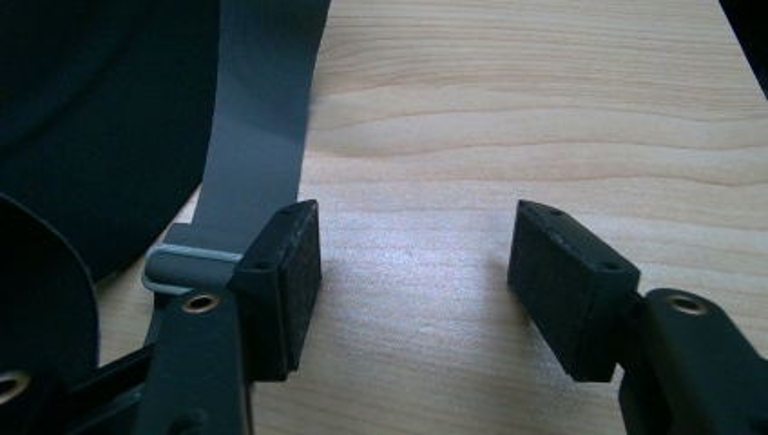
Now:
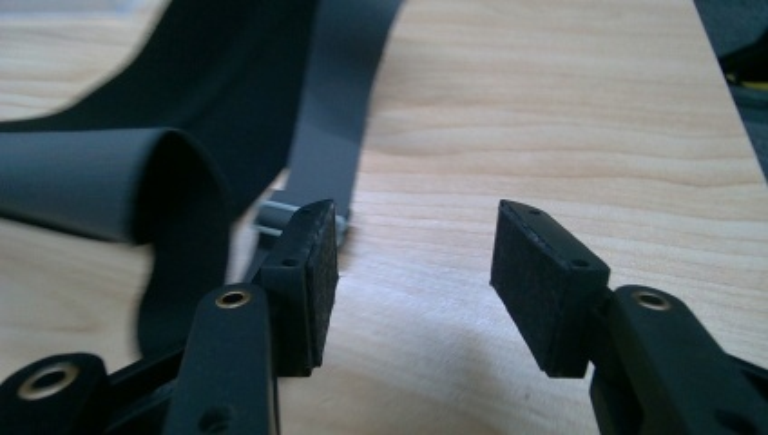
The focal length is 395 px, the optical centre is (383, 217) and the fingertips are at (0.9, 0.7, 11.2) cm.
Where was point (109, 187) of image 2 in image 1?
out of view
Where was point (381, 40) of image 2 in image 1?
[325, 3]
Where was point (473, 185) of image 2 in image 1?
[455, 197]
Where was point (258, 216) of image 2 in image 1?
[146, 269]
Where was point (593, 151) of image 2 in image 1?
[599, 142]
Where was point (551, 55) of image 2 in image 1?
[536, 15]
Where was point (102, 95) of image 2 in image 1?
out of view
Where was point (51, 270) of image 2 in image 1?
out of view
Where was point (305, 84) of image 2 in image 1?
[220, 59]
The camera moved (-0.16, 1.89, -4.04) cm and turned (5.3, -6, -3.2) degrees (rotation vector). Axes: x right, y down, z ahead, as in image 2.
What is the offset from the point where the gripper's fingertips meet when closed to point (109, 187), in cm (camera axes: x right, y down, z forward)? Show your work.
In image 1: out of view, so can't triangulate
Depth: about 10.4 cm
Right of the camera = (x - centre x) * depth / focal length = (109 - 383) * 10.4 / 395 = -7.2 cm
Down from the camera = (y - centre y) * depth / focal length = (187 - 217) * 10.4 / 395 = -0.8 cm
Offset = (right, down, depth) - fingertips = (-7.2, -0.8, 10.4) - (0.9, 0.7, 11.2) = (-8.1, -1.5, -0.8) cm
Between the fingers? no
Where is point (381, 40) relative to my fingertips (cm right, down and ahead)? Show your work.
In image 1: (325, 3)
Lens distortion: small
Corrected for the turn = (325, 3) rotated by (-5.3, 6, 3.2) degrees = (379, 48)
Disparity in y = 48 - 40 = 8 px, too small to triangulate
Depth: about 17.0 cm
Right of the camera = (x - centre x) * depth / focal length = (381 - 383) * 17.0 / 395 = -0.1 cm
Down from the camera = (y - centre y) * depth / focal length = (40 - 217) * 17.0 / 395 = -7.6 cm
Offset = (right, down, depth) - fingertips = (-0.1, -7.6, 17.0) - (0.9, 0.7, 11.2) = (-1.0, -8.3, 5.8) cm
Between the fingers? no
